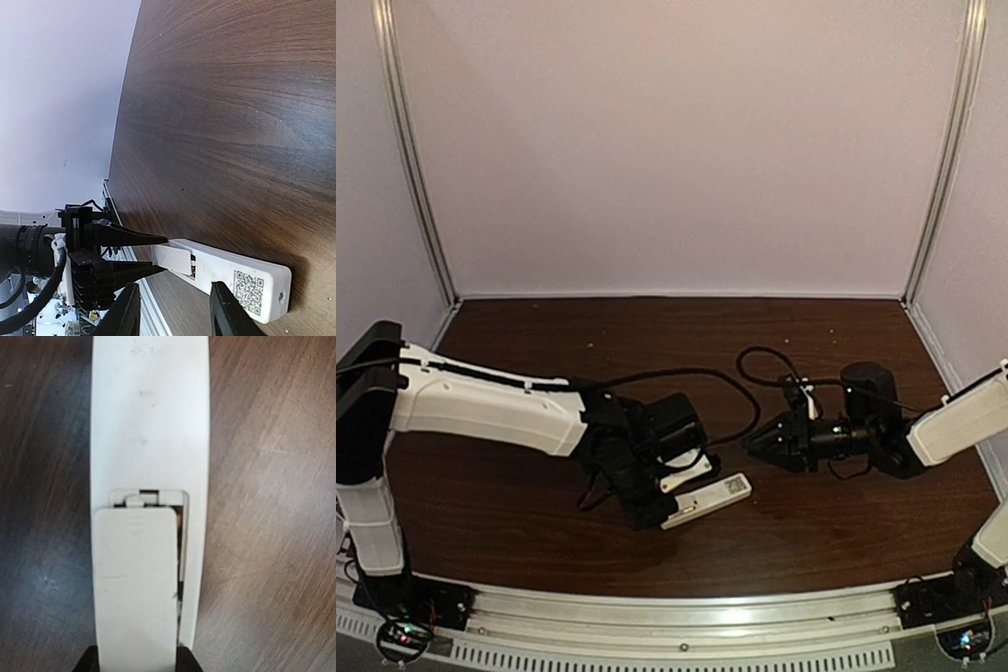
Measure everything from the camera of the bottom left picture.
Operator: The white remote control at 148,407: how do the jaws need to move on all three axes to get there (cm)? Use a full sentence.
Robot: Measured from the fingertips in the gripper frame, the white remote control at 148,407 lies 0.3 cm right, 8.3 cm up and 1.9 cm forward.
